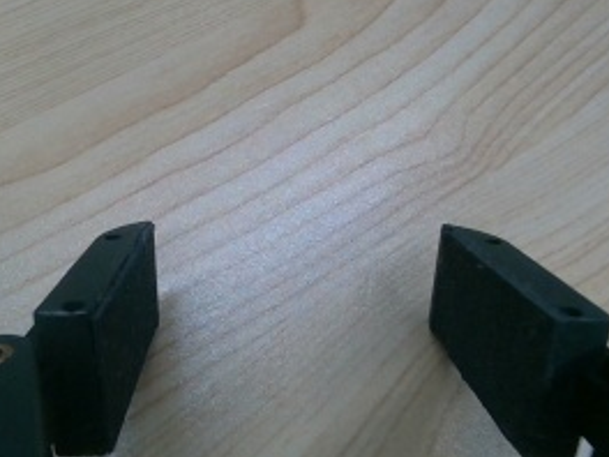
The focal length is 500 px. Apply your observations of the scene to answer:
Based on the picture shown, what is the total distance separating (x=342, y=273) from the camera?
114mm

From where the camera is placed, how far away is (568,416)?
70 mm

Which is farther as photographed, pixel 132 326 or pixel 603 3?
pixel 603 3

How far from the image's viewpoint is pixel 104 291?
0.216 feet

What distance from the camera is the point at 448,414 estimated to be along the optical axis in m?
0.10

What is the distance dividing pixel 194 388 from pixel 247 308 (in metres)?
0.02

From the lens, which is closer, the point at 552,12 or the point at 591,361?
the point at 591,361

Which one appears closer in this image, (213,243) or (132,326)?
(132,326)

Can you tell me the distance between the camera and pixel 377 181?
5.05 inches

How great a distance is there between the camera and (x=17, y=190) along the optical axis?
0.381 feet

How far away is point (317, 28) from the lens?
156 millimetres

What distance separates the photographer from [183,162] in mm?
125

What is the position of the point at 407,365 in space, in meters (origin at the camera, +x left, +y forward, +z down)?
(-0.021, 0.105, 0.028)

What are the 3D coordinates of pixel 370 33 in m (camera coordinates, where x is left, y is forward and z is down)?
(-0.020, 0.157, -0.060)

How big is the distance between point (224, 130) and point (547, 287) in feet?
0.29

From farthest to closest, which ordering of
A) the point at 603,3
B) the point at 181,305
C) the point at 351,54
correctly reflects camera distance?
the point at 603,3 → the point at 351,54 → the point at 181,305

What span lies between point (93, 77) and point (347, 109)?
7.2 cm

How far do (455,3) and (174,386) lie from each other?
0.14 metres

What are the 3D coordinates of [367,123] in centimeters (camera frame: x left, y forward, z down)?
(-1.7, 13.8, -2.8)

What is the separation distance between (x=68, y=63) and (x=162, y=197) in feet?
0.19

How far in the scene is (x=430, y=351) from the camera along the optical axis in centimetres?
10.7

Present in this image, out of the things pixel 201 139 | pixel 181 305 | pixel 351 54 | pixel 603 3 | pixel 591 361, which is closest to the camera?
pixel 591 361

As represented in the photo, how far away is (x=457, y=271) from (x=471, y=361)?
1.5 centimetres
